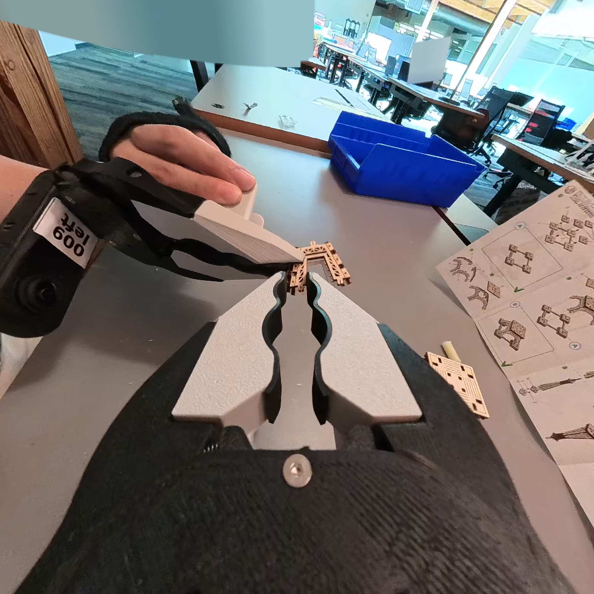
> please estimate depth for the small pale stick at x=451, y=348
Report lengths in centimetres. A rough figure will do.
28 cm.
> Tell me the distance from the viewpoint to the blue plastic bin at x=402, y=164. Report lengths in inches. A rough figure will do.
19 in.
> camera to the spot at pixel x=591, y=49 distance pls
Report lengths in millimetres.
3952 mm.
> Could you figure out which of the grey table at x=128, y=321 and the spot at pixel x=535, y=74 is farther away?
The spot at pixel x=535, y=74.
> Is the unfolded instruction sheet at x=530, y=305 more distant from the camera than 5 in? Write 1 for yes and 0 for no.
1
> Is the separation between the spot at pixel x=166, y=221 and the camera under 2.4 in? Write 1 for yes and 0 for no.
0
